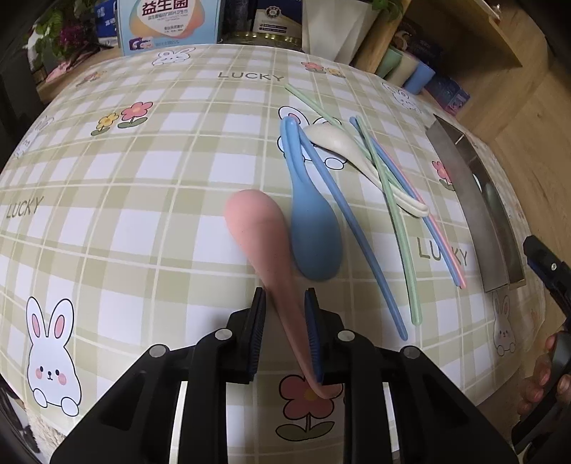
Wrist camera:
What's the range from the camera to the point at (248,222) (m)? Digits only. 0.138
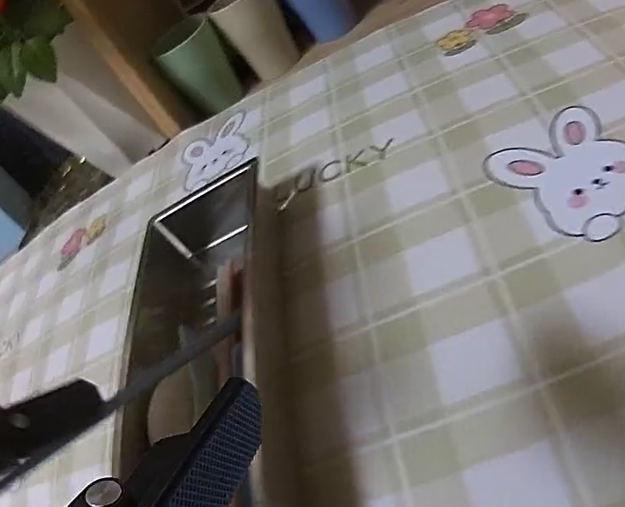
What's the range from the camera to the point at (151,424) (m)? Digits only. 0.257
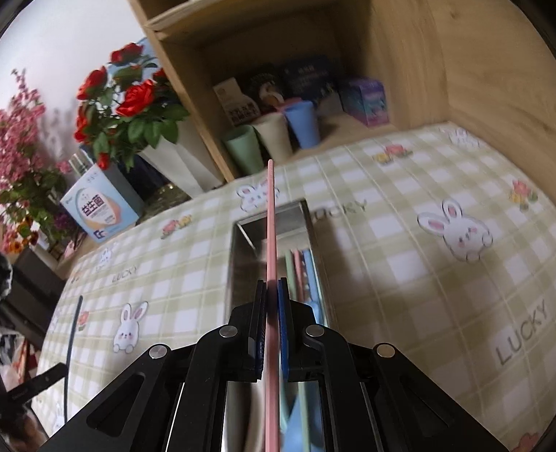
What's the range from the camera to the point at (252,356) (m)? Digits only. 0.065
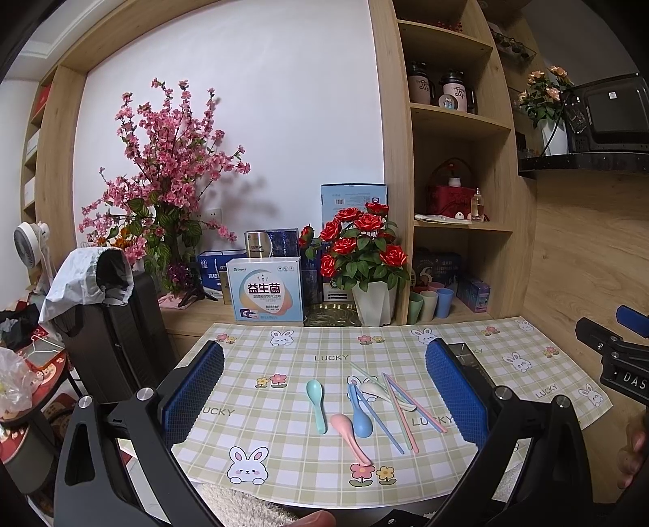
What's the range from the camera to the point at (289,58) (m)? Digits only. 0.883
